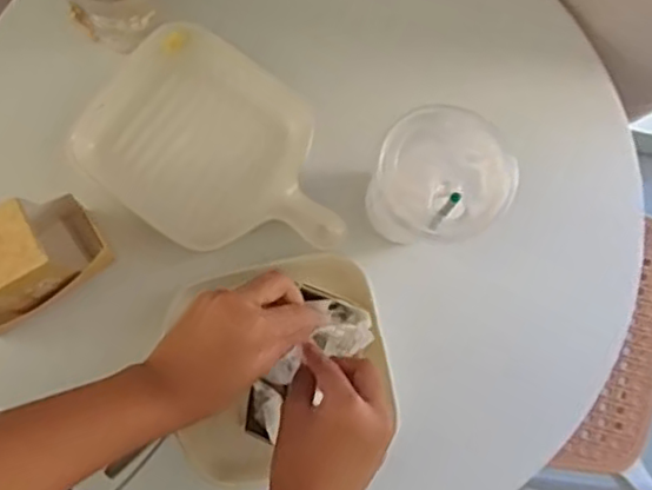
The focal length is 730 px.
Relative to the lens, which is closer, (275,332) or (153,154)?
(275,332)

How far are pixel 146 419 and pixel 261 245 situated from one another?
0.20 m

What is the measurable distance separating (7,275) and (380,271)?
0.997ft

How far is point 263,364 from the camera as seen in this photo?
45.3 cm

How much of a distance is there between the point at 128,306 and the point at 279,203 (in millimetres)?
148

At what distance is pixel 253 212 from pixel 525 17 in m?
0.30

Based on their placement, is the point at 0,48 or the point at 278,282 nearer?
the point at 278,282

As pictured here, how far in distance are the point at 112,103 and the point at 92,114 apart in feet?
0.07

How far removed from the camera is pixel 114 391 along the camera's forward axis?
1.373 feet

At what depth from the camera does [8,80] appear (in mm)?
603

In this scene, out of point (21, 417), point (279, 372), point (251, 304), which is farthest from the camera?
point (279, 372)

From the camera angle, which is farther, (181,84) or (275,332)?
(181,84)

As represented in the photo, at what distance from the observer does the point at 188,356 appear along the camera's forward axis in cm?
43.7

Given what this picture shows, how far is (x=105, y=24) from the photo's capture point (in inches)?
21.48

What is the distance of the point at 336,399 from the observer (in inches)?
17.09

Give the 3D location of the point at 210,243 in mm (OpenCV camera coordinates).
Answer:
(-95, -1, 582)

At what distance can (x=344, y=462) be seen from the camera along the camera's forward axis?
0.42 metres

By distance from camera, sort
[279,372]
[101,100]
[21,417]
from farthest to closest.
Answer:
[101,100] > [279,372] > [21,417]

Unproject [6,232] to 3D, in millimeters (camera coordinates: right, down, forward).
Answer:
(-211, -8, 457)

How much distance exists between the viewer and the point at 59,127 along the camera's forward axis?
626mm

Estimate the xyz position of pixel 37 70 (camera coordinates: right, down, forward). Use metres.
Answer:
(-0.256, -0.155, 0.612)

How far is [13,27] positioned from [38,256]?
9.85 inches

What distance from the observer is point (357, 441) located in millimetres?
426
